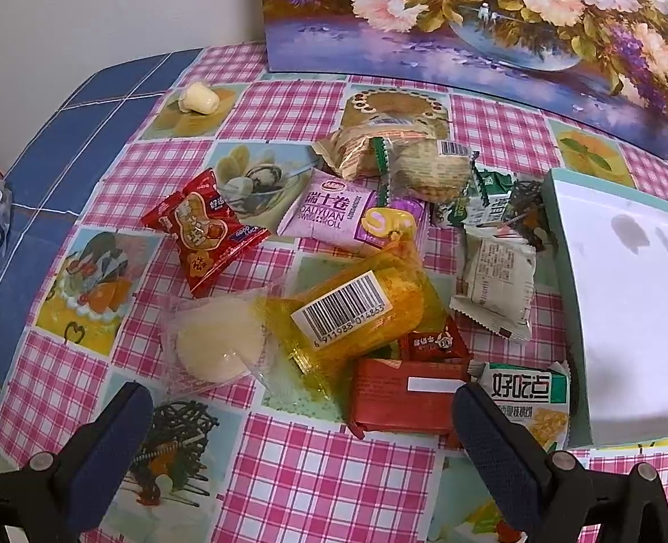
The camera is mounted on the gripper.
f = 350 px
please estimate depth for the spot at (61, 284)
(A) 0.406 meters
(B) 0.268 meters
B
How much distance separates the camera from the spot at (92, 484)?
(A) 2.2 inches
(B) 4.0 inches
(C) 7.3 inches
A
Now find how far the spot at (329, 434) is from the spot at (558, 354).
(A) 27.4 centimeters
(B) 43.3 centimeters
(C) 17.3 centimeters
C
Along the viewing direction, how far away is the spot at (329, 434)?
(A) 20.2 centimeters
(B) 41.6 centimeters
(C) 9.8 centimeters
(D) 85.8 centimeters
A
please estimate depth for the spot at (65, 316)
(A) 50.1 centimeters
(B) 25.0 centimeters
B
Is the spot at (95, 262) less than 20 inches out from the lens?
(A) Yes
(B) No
A
